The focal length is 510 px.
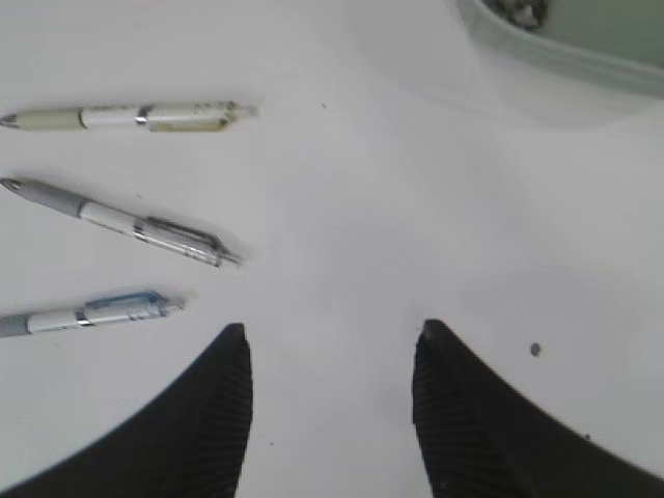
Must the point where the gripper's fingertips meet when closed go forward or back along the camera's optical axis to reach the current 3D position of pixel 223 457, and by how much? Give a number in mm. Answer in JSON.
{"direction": "back", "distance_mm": 28}

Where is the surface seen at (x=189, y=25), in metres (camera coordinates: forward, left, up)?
(0.276, 0.078, 0.109)

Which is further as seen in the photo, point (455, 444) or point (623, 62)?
point (623, 62)

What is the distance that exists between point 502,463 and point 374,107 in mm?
223

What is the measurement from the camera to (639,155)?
254mm

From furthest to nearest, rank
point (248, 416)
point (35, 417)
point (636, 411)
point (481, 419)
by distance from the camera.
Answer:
point (35, 417), point (636, 411), point (248, 416), point (481, 419)

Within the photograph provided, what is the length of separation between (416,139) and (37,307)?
0.25 m

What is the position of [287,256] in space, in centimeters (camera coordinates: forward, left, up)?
(28.6, 2.6, -1.6)

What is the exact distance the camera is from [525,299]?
0.27 meters

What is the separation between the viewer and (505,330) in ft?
0.90

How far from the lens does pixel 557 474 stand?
0.06 metres

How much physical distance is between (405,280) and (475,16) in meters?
0.14

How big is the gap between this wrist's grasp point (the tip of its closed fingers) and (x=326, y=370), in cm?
18.1

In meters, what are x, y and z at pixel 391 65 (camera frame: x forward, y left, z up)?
(0.264, -0.030, 0.084)

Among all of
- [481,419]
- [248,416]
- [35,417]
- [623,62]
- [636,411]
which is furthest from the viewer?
[35,417]

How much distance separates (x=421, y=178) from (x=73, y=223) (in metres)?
0.20

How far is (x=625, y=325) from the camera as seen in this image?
0.27 metres

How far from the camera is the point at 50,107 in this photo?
0.957 ft

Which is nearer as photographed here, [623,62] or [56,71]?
[623,62]

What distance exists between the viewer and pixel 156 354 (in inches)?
12.03

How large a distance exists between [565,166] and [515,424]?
0.701ft

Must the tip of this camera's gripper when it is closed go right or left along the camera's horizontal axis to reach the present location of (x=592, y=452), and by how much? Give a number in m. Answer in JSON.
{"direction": "right", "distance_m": 0.036}

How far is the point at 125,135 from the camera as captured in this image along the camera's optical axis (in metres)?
0.29

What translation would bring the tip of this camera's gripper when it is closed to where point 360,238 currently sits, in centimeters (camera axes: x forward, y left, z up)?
(15.8, -1.6, 2.1)

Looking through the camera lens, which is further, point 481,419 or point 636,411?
point 636,411

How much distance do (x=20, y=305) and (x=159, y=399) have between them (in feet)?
0.92

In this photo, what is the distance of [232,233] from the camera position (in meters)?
0.29
